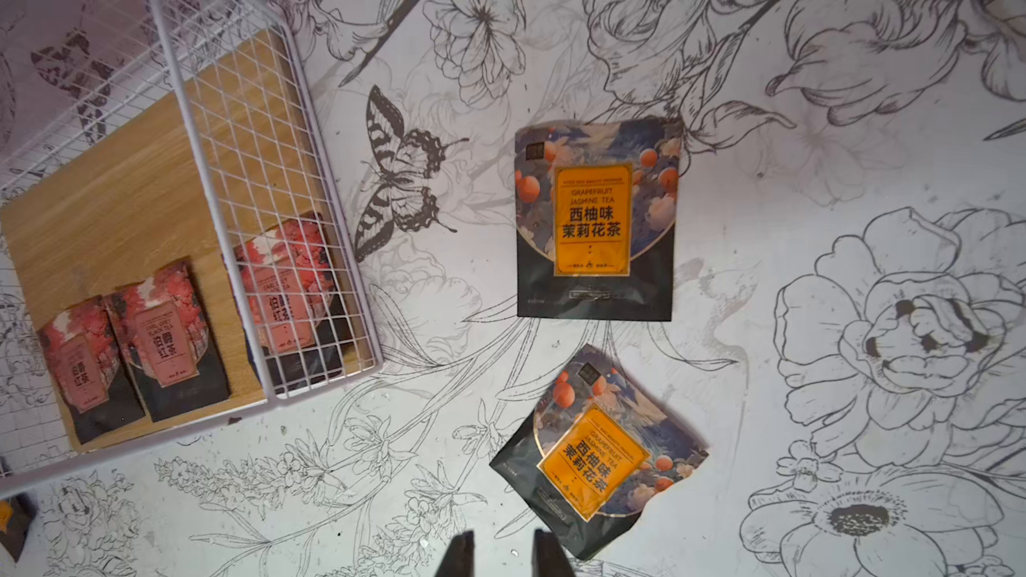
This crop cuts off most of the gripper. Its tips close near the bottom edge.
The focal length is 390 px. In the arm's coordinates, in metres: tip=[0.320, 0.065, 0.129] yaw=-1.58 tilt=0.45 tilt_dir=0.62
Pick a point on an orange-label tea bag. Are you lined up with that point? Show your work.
Orange-label tea bag: at (597, 455)
Going straight down, the gripper lands at: (565, 415)
Error right in the picture ~ 0.018 m
Error up in the picture ~ -0.018 m
Picture right, in the arm's axes = (cos(yaw), sin(yaw)) = (cos(-1.58), sin(-1.58)) = (-0.009, -1.000)
Picture up, in the arm's axes = (-sin(yaw), cos(yaw)) = (1.000, -0.009)
Move = error right * picture right + error up * picture up = 0.018 * (-0.009, -1.000) + (-0.018) * (1.000, -0.009) = (-0.018, -0.018) m
Goal = tip + move = (0.320, 0.065) + (-0.018, -0.018) = (0.302, 0.047) m
Length of the move = sqrt((-0.018)**2 + (-0.018)**2) = 0.025 m
Lined up (within 0.02 m)? 0.025 >= 0.02, so no
